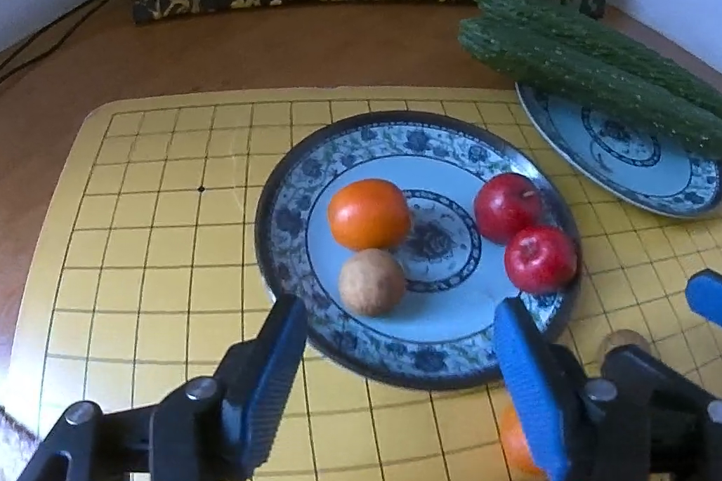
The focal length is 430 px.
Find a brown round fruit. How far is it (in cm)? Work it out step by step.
Pixel: (372, 281)
Edges: (367, 249), (376, 316)
Size in pixels = √((376 - 367)² + (316 - 249)²) = 68 px
Real size ≈ 2.5 cm
Depth = focal length × real size / size in pixels = 430 × 2.5 / 68 = 15.8 cm
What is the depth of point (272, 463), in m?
0.128
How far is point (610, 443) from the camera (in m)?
0.057
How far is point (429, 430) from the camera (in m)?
0.145
